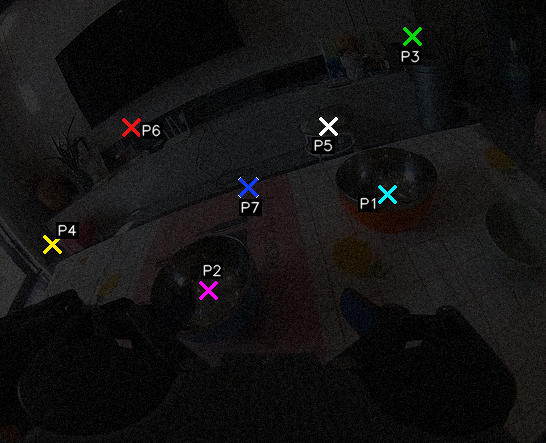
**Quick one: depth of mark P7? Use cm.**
around 48.7 cm

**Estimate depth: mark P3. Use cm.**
around 111.3 cm

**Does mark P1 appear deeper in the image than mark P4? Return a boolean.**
false

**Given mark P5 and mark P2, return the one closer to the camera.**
mark P2

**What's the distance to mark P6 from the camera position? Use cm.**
around 150.7 cm

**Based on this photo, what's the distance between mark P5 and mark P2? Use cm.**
around 103.1 cm

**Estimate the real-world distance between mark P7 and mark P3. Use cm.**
around 166.5 cm

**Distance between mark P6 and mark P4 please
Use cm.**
around 144.0 cm

